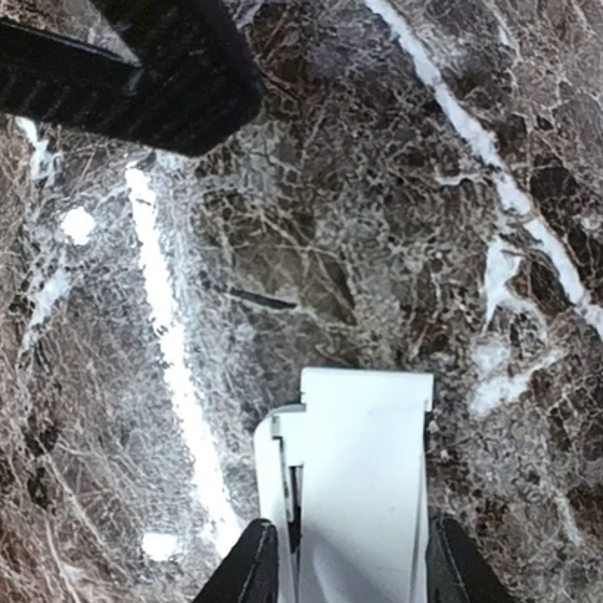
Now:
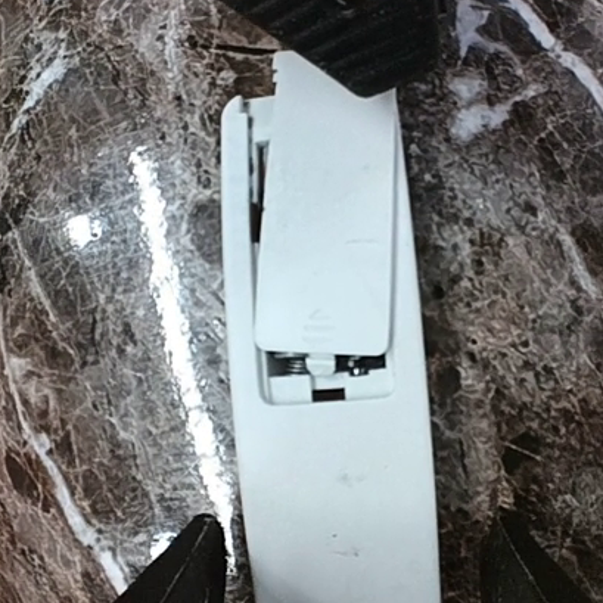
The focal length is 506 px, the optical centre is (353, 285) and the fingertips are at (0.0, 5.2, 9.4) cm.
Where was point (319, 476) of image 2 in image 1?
out of view
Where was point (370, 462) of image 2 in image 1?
out of view
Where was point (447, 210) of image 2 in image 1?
[459, 483]
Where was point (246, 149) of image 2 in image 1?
[280, 473]
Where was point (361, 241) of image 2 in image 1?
[387, 568]
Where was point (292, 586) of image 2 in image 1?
out of view
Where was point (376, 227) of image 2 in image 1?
[400, 556]
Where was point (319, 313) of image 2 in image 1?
out of view
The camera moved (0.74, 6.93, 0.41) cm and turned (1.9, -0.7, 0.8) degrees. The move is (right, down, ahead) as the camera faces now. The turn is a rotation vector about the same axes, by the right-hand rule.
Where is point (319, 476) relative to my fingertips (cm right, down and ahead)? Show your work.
Match in image 1: out of view, so can't triangulate
Depth ≈ 8.5 cm
Right of the camera ≈ -0.6 cm
Down from the camera ≈ 3.4 cm
From the fingertips = (right, down, depth) − fingertips = (-0.6, 3.4, 8.5) − (0.0, 5.2, 9.4) = (-0.6, -1.8, -0.9) cm
Between the fingers? no
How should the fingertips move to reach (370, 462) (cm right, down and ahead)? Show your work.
Match in image 1: out of view, so can't triangulate
Depth ≈ 8.5 cm
Right of the camera = (x − centre x) × depth ÷ focal length = (370 − 353) × 8.5 ÷ 506 = 0.3 cm
Down from the camera = (y − centre y) × depth ÷ focal length = (462 − 285) × 8.5 ÷ 506 = 3.0 cm
From the fingertips = (right, down, depth) − fingertips = (0.3, 3.0, 8.5) − (0.0, 5.2, 9.4) = (0.3, -2.2, -0.9) cm
Between the fingers? no
